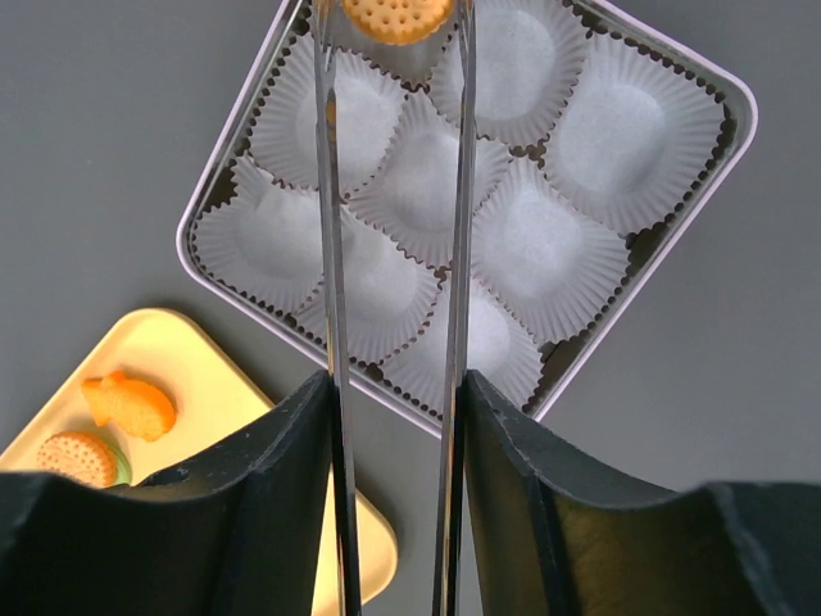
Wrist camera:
In the photo, the round tan cookie located at <75, 454> is found to the left of the gripper.
For the fingers to line up with the tray located at <203, 381>, the hand should shift 4.7 inches to the left.
The camera sees the round tan cookie located at <75, 454> at a depth of 11.8 inches.
Only counting the approach direction, the tray located at <203, 381> is forward of the fingertip plane by 3.1 inches.
